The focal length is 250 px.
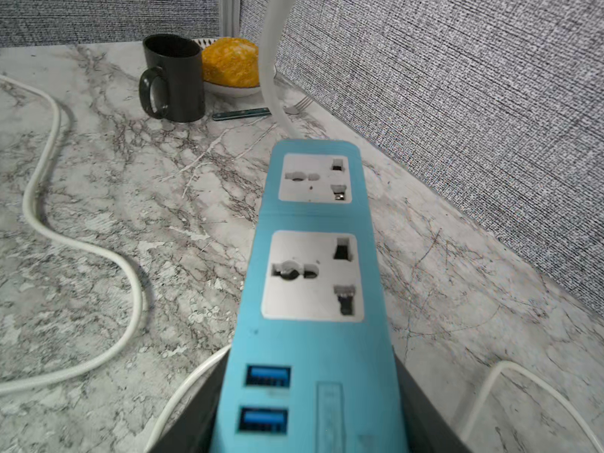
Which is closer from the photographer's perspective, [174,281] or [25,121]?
[174,281]

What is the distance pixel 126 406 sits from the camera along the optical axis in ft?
0.704

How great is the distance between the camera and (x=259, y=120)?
506 mm

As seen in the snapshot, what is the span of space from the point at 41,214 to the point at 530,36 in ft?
2.126

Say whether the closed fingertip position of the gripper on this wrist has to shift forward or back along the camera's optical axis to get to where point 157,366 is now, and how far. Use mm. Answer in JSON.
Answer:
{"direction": "forward", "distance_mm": 140}

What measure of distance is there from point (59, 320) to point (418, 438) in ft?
1.011

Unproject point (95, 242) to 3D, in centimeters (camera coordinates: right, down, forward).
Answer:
(-23.2, 1.6, 29.3)

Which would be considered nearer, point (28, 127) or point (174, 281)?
point (174, 281)

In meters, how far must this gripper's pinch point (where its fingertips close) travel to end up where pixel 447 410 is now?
0.254

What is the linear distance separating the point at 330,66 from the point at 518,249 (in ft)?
1.650

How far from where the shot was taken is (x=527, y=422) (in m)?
0.270

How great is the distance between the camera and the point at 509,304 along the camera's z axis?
1.192 feet

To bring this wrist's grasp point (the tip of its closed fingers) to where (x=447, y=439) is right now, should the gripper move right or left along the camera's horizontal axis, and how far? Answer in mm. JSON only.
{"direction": "right", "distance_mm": 29}

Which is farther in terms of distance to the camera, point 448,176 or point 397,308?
point 448,176

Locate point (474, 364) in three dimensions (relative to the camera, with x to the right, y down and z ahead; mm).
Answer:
(206, 152, 298)

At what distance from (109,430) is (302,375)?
0.227 m

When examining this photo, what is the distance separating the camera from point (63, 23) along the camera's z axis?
0.542 meters

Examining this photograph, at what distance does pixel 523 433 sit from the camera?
0.861ft

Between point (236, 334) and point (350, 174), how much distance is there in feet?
0.270

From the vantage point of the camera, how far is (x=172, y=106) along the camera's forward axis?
0.426m

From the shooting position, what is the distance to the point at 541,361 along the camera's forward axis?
1.046ft

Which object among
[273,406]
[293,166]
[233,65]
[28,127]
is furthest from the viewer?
[233,65]

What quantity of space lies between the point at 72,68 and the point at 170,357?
21.82 inches

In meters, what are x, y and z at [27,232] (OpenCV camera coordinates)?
(-0.296, 0.006, 0.283)

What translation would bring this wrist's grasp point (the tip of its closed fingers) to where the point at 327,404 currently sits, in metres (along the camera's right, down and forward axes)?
(-0.001, -0.005, -0.028)

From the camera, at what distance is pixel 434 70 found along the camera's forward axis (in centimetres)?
41.7

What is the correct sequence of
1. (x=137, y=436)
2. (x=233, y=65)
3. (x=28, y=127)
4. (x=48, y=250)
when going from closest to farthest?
(x=137, y=436) → (x=48, y=250) → (x=28, y=127) → (x=233, y=65)
